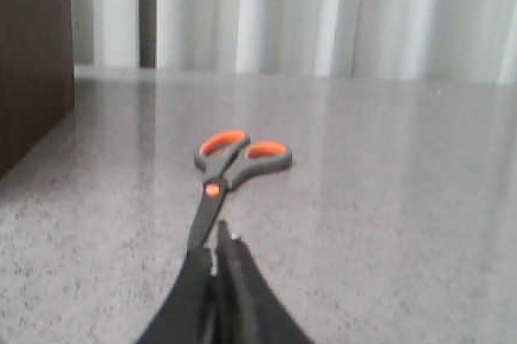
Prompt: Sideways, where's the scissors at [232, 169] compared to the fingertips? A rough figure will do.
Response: 13 millimeters to the right.

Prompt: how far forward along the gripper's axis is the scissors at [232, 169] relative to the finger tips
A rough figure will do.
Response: About 313 millimeters.

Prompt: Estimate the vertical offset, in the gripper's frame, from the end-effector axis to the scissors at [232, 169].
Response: 115 millimeters down.

